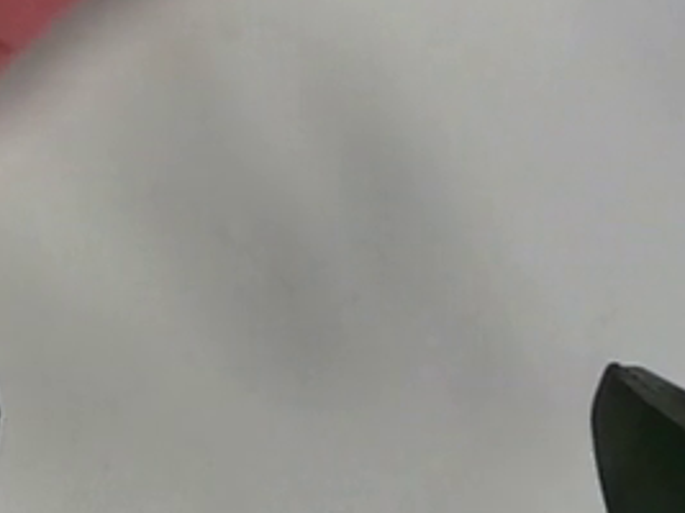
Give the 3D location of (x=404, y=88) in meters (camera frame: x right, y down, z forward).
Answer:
(0.016, -0.044, 0.264)

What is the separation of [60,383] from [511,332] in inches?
5.07

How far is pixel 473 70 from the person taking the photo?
0.876 ft

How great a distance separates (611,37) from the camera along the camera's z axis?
27.4 centimetres

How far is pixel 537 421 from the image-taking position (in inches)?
12.26

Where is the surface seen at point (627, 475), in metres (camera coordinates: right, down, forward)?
(0.038, 0.029, 0.136)

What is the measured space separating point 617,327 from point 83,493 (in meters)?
0.163

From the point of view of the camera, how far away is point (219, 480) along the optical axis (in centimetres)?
29.1

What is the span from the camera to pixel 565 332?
0.992 ft

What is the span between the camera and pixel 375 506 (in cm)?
30.8

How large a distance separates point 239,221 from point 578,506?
148mm

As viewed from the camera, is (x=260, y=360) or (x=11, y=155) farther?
(x=260, y=360)

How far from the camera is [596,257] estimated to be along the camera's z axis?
0.973 ft

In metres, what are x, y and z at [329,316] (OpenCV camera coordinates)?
(-0.004, 0.017, 0.281)

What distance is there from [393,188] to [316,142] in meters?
0.025

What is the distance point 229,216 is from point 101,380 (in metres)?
0.057

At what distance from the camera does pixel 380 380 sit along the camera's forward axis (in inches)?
11.53

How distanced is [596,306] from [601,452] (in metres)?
0.159

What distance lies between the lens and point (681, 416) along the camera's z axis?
0.387 ft
